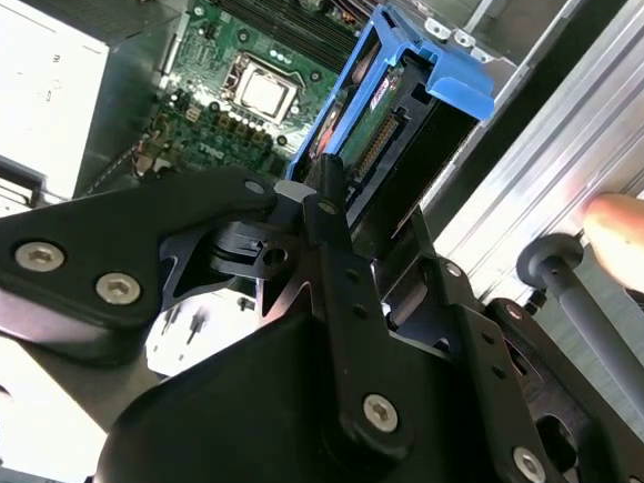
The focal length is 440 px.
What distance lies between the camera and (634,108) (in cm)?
43.9

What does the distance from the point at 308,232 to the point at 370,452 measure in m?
0.053

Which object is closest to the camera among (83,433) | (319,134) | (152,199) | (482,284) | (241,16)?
(83,433)

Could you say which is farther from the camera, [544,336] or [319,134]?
[319,134]

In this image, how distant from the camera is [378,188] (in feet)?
0.449

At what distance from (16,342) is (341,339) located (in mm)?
49

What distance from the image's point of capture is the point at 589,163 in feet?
1.558

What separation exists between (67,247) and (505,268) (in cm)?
56.1

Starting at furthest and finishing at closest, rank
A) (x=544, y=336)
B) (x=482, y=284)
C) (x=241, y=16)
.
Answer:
(x=482, y=284) → (x=241, y=16) → (x=544, y=336)

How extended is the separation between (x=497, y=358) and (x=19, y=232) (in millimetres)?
89

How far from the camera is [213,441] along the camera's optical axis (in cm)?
5.9

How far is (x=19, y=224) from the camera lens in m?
0.071

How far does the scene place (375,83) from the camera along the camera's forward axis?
5.64 inches

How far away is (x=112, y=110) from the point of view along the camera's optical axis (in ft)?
1.108

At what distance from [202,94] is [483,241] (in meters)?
0.364

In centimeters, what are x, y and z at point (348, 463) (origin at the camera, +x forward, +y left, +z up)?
(6.3, -0.4, -3.2)

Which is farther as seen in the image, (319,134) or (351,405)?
(319,134)

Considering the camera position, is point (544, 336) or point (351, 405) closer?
point (351, 405)

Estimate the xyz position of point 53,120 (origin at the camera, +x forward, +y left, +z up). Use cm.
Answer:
(30.5, 18.6, 8.4)

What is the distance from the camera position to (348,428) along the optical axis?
6.1 cm

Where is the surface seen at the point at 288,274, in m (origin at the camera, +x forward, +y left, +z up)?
(0.113, 0.009, -0.008)

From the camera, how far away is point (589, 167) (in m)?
0.477

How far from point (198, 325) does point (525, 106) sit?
0.492 metres
